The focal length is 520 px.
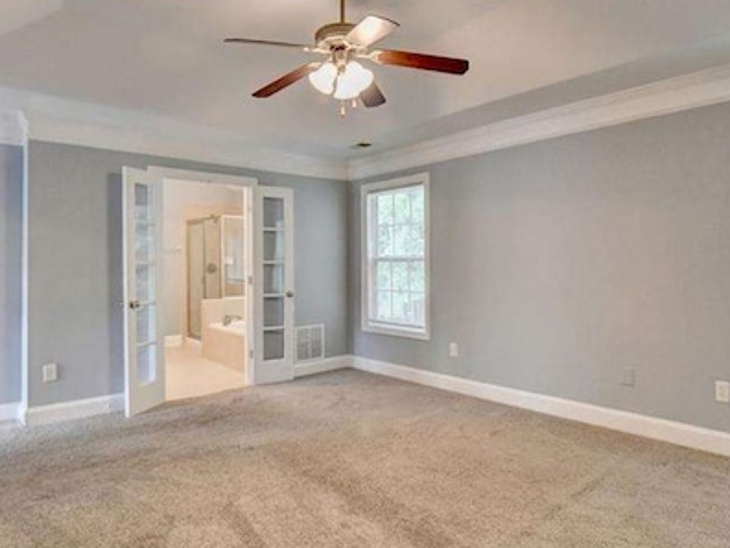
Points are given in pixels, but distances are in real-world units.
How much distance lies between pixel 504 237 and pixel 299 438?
2.42 m

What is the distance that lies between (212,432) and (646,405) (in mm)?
3097

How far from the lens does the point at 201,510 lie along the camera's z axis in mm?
2630

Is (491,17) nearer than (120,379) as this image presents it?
Yes

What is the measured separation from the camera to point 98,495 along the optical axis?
2.77 metres

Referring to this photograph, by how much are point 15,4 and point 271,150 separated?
297cm

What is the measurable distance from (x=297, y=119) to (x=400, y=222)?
5.80 ft

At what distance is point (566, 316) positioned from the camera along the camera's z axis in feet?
13.8

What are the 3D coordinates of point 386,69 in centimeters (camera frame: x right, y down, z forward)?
(14, -141, 353)

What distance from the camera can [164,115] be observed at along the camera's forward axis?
13.1ft

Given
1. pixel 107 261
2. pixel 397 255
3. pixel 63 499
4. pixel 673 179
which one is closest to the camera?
pixel 63 499

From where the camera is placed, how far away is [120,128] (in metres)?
4.31

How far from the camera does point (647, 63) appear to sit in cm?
320

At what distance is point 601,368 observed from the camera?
402cm

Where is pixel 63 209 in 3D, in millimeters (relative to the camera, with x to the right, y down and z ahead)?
(-2460, -530, 4120)

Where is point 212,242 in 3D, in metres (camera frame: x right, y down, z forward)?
(-2.26, -0.47, 7.60)

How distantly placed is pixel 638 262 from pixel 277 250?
11.1 ft

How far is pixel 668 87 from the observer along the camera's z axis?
3528 mm

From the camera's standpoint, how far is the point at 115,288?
4412mm

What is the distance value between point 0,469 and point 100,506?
956mm

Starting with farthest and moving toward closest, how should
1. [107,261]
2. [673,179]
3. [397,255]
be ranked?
[397,255] > [107,261] > [673,179]

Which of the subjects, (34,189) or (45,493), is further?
(34,189)

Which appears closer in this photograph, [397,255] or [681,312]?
[681,312]
